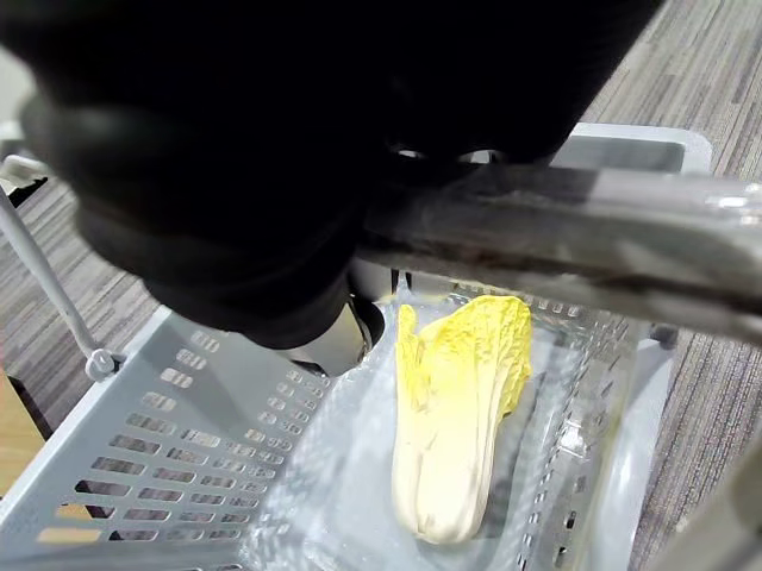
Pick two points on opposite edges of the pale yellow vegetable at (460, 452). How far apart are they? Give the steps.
True span ≈ 16.8 cm
Opposite edges: (457, 541), (465, 306)
Span in pixels = √((465 − 457)² + (541 − 306)²) = 235 px
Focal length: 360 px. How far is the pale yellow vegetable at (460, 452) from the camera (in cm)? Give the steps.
Depth = focal length × true span / span in pixels = 360 × 16.8 / 235 = 25.7 cm
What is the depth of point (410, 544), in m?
0.29
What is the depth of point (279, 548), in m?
0.32
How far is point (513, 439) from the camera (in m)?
0.30
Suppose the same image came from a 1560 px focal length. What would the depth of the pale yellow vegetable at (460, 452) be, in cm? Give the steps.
Depth = focal length × true span / span in pixels = 1560 × 16.8 / 235 = 111.5 cm
